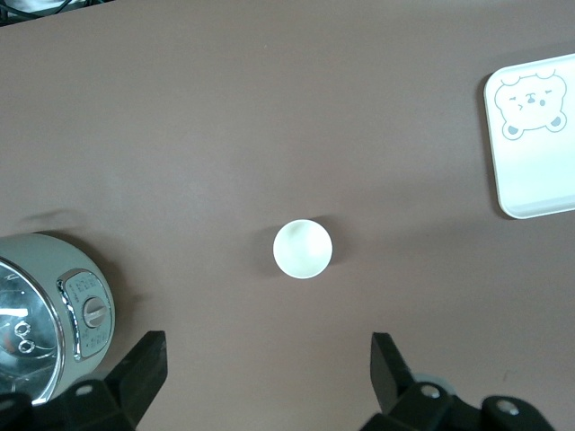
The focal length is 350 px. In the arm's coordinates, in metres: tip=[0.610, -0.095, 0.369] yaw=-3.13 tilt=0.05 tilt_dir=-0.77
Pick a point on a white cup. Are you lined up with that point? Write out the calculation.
White cup: pixel (302, 242)
Where the gripper would land: (292, 250)
Offset right in the picture ~ 0.015 m
Offset up in the picture ~ 0.009 m
Picture right, in the arm's axes = (cos(yaw), sin(yaw)) = (cos(-3.13), sin(-3.13)) = (-1.000, -0.012)
Picture up, in the arm's axes = (-sin(yaw), cos(yaw)) = (0.012, -1.000)
Move = offset right * picture right + offset up * picture up = 0.015 * (-1.000, -0.012) + 0.009 * (0.012, -1.000) = (-0.015, -0.009) m
Target = tip + move = (0.610, -0.095) + (-0.015, -0.009) = (0.595, -0.104) m
Length of the move = sqrt((-0.015)**2 + (-0.009)**2) = 0.017 m
Lined up (within 0.02 m)? 0.017 < 0.02, so yes
